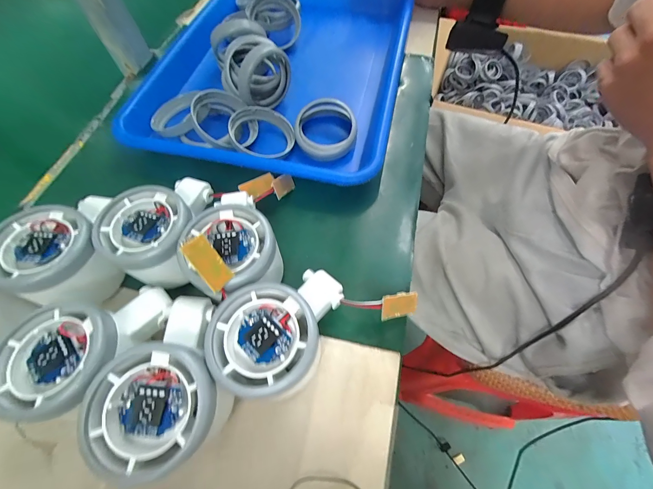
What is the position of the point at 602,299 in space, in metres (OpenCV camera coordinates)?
(0.276, 0.054, 0.291)

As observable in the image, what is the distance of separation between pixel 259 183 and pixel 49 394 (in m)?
0.18

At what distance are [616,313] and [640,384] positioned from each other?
73 mm

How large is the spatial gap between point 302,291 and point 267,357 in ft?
0.15

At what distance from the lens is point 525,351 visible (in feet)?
1.13

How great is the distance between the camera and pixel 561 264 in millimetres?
326

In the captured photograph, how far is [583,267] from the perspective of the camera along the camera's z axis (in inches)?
12.32

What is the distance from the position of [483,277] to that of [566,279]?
8.6 centimetres

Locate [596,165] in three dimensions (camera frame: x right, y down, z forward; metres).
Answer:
(0.304, -0.089, 0.328)

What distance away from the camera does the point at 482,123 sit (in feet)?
1.70

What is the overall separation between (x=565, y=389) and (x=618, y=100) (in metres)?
0.30

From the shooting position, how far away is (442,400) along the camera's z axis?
68.8cm

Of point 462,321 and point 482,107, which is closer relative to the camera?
point 462,321

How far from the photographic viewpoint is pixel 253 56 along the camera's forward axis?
10.50 inches

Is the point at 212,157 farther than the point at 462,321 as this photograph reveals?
No

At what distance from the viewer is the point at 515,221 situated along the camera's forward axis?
37.7cm

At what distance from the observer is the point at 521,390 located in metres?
0.41

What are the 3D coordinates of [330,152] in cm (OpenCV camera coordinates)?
(0.4, -8.7, 27.6)

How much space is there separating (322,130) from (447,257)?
23.4 centimetres

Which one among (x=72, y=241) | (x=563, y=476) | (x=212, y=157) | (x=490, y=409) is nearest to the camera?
(x=72, y=241)

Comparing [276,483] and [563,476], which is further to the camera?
[563,476]

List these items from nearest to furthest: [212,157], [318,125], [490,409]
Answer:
1. [212,157]
2. [318,125]
3. [490,409]

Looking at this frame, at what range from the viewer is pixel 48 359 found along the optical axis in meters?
0.15
